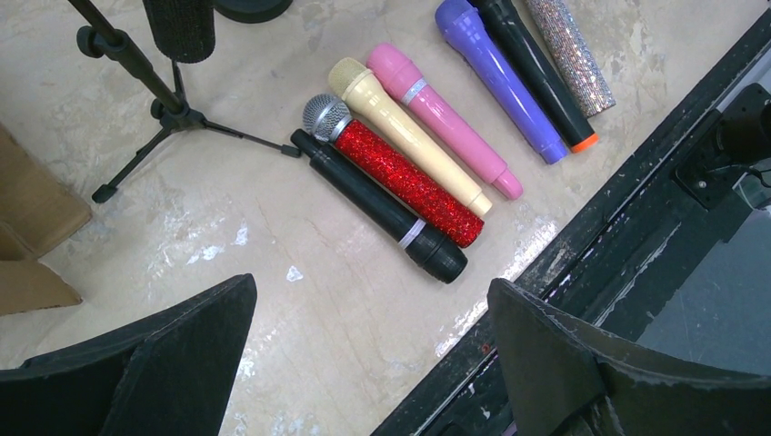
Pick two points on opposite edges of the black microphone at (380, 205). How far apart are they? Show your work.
True span ≈ 23.5 cm
Edge pixels: (294, 131), (459, 274)
Span in the image = √((459 − 294)² + (274 − 131)²) = 218 px
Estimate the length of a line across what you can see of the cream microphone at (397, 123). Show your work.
True span ≈ 23.1 cm
Edge pixels: (335, 65), (488, 208)
Span in the image = √((488 − 335)² + (208 − 65)²) = 209 px
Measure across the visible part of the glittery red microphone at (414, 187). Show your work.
True span ≈ 22.8 cm
Edge pixels: (308, 103), (477, 237)
Span in the image = √((477 − 308)² + (237 − 103)²) = 216 px
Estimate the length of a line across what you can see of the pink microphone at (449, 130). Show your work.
True span ≈ 23.3 cm
Edge pixels: (374, 49), (513, 199)
Span in the image = √((513 − 374)² + (199 − 49)²) = 205 px
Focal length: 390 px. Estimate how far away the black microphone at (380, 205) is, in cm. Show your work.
Depth = focal length × true span / span in the image = 390 × 23.5 / 218 = 42.0 cm
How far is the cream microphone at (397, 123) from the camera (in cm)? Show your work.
Depth = focal length × true span / span in the image = 390 × 23.1 / 209 = 43.1 cm
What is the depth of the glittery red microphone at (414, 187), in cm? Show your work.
Depth = focal length × true span / span in the image = 390 × 22.8 / 216 = 41.2 cm
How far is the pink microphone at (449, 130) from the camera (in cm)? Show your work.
Depth = focal length × true span / span in the image = 390 × 23.3 / 205 = 44.3 cm
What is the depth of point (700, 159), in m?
0.505
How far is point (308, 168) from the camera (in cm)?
44.5
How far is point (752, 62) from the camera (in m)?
0.556
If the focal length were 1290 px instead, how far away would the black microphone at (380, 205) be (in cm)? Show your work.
Depth = focal length × true span / span in the image = 1290 × 23.5 / 218 = 139.1 cm
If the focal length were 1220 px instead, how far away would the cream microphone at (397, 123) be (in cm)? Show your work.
Depth = focal length × true span / span in the image = 1220 × 23.1 / 209 = 134.8 cm
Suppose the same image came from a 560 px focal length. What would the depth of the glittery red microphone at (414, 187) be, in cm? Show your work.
Depth = focal length × true span / span in the image = 560 × 22.8 / 216 = 59.1 cm
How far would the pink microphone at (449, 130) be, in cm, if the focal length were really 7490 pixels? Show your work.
Depth = focal length × true span / span in the image = 7490 × 23.3 / 205 = 851.3 cm
